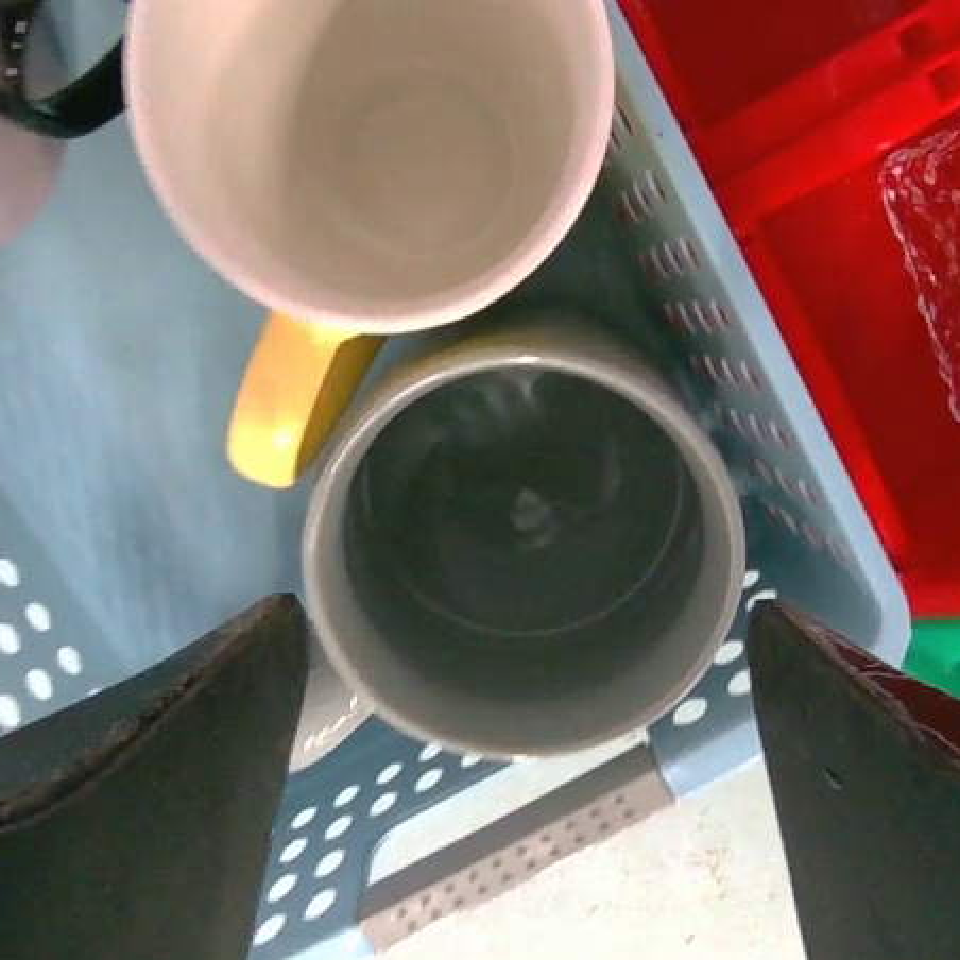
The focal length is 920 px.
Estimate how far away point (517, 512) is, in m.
0.268
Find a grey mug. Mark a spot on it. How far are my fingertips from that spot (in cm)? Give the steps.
Where the fingertips would meet: pixel (523, 628), depth: about 14.9 cm
Grey mug: pixel (523, 532), depth: about 26.9 cm
Forward = object depth - fingertip depth = 26.9 - 14.9 = 12.0 cm
Right of the fingertips: about -0.1 cm
Down from the fingertips: about -1.3 cm
Distance = sqrt(forward^2 + right^2 + down^2) = sqrt(12.0^2 + (-0.1)^2 + (-1.3)^2) = 12.1 cm
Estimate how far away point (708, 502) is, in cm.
19.5
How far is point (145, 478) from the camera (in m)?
0.268
